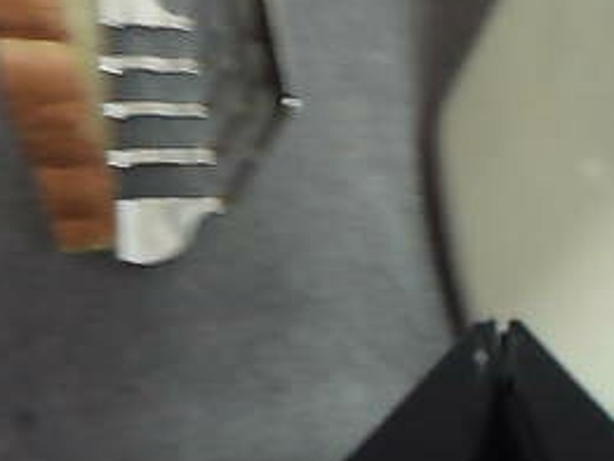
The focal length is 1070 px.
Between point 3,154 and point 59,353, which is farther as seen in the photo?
point 3,154

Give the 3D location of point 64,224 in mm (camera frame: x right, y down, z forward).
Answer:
(-70, -2, 335)

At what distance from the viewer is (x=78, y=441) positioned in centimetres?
32.7

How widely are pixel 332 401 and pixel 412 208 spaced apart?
3.05 inches

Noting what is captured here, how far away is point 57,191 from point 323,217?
0.306 ft

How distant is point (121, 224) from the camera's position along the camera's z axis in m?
0.358

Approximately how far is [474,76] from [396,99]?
0.067 meters

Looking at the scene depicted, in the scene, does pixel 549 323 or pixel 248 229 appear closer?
pixel 549 323

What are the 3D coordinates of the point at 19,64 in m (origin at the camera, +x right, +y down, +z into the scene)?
(-0.066, -0.039, 0.264)

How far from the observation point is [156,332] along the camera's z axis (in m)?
0.345

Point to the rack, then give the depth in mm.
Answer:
[198, 104], 386 mm

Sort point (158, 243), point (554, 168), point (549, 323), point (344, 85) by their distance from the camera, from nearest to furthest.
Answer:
point (554, 168) → point (549, 323) → point (158, 243) → point (344, 85)

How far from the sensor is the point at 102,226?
1.119 feet

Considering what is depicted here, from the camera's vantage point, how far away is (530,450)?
0.321 feet

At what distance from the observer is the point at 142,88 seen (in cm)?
38.5

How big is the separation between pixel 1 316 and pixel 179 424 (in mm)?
61

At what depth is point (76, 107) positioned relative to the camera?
11.08 inches

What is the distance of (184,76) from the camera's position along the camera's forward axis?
0.391 metres
